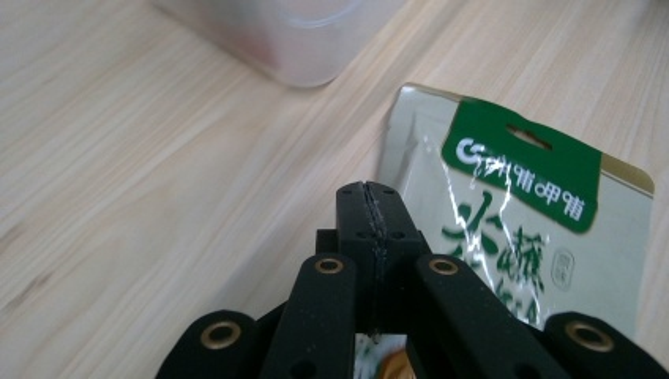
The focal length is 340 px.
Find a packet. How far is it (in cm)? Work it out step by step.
Position in the image: (527, 204)
Opposite edges: (383, 157), (641, 271)
Apparent size = √((641 - 383)² + (271 - 157)²) = 282 px
Real size ≈ 12.4 cm
Distance = focal length · real size / apparent size = 340 · 12.4 / 282 = 15.0 cm
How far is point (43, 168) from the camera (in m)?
0.158
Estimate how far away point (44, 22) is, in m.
0.191
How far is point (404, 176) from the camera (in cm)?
15.6
